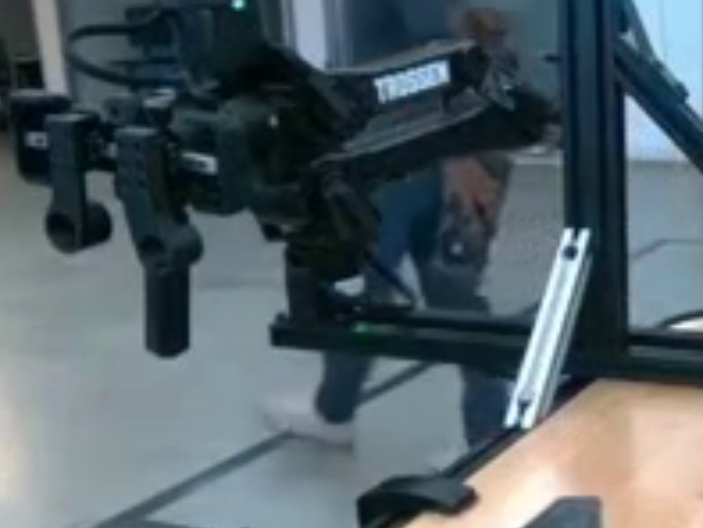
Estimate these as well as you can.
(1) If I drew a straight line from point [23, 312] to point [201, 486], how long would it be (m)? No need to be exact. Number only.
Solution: 2.0
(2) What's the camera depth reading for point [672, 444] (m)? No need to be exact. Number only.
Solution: 0.7
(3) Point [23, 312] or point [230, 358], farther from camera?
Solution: point [23, 312]
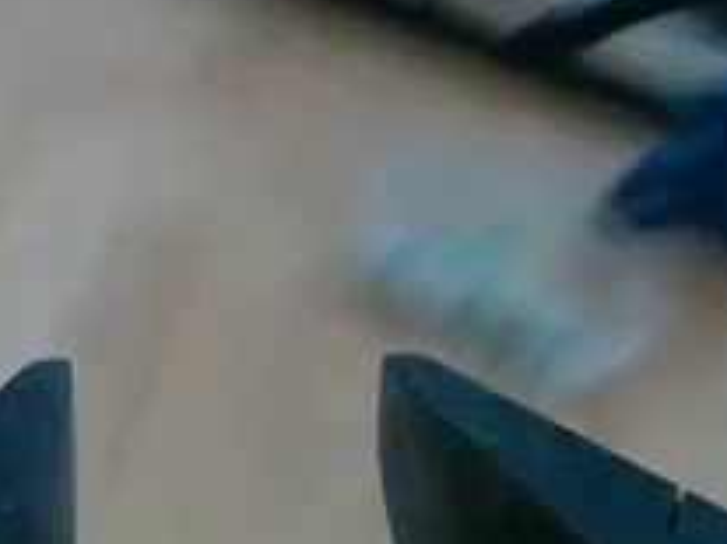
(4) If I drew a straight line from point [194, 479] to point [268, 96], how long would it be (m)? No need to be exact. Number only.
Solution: 0.3
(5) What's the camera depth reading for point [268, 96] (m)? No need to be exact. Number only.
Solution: 0.7
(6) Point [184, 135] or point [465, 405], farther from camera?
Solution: point [184, 135]
